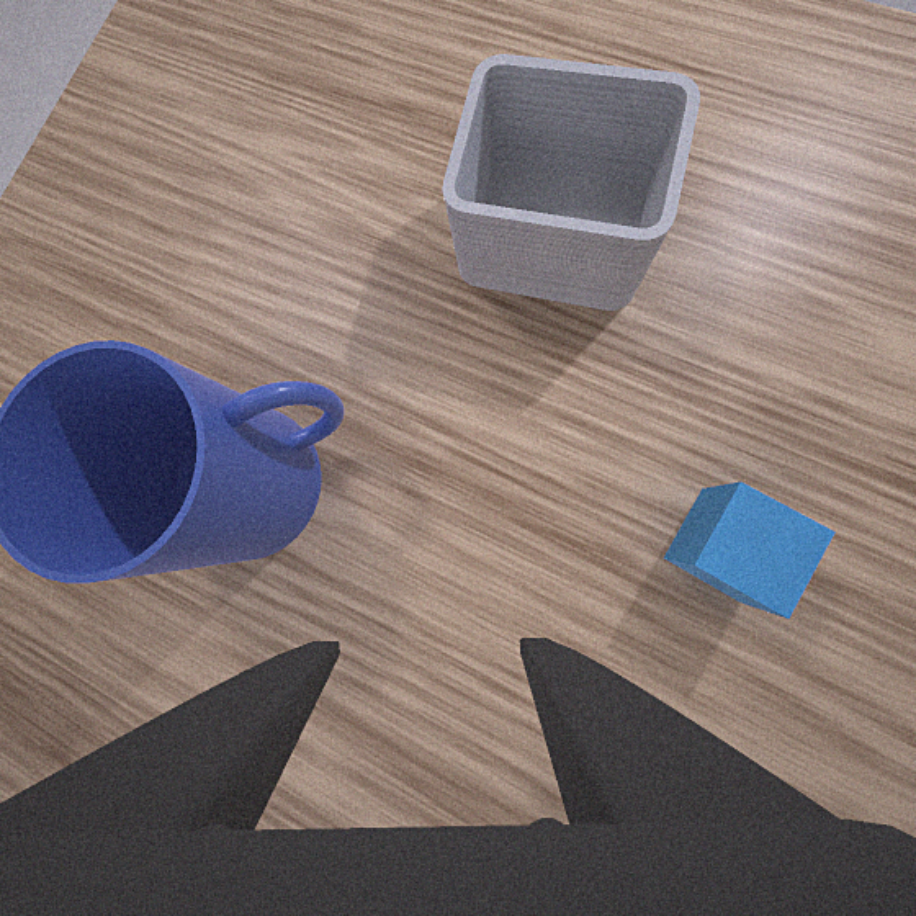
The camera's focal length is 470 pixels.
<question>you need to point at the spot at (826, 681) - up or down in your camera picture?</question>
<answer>It's down.</answer>
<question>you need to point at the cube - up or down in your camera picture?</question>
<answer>It's up.</answer>
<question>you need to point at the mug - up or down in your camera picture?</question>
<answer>It's up.</answer>
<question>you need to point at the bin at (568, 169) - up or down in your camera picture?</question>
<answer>It's up.</answer>
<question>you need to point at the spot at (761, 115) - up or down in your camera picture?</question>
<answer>It's up.</answer>
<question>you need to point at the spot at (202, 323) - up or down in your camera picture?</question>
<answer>It's up.</answer>
